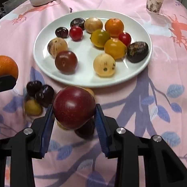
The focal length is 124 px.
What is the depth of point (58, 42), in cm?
23.6
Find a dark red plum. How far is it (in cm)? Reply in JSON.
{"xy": [74, 107], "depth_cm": 9.8}
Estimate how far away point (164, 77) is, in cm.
19.1
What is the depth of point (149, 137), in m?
0.142
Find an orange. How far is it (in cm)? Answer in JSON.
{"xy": [2, 67], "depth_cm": 13.5}
